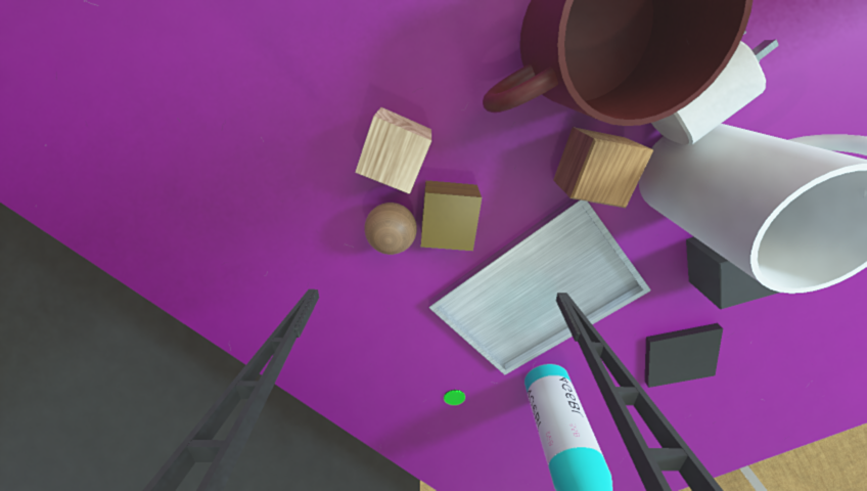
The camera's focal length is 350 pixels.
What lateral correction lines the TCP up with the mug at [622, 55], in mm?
120 millimeters to the right
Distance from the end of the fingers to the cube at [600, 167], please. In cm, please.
15.3 centimeters
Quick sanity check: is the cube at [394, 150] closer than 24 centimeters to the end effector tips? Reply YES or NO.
YES
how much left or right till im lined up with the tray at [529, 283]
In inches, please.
3.2 inches to the right
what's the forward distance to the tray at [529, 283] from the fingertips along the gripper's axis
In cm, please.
14.6 centimeters
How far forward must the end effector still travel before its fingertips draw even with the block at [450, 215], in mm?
119 millimeters
